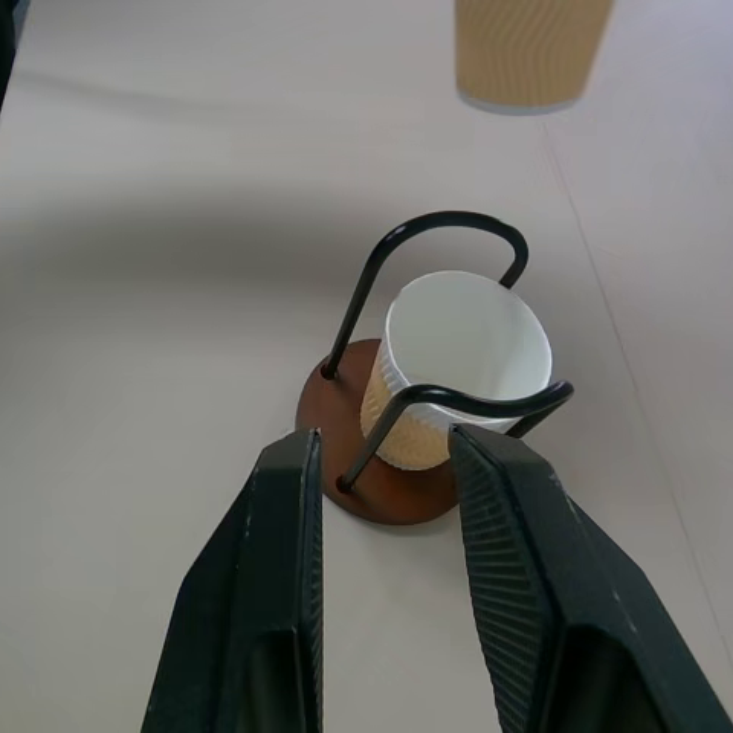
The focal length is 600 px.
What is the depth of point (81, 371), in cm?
31.0
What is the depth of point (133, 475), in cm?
29.2
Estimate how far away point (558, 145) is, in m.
0.466
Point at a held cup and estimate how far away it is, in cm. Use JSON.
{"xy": [530, 55], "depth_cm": 23.3}
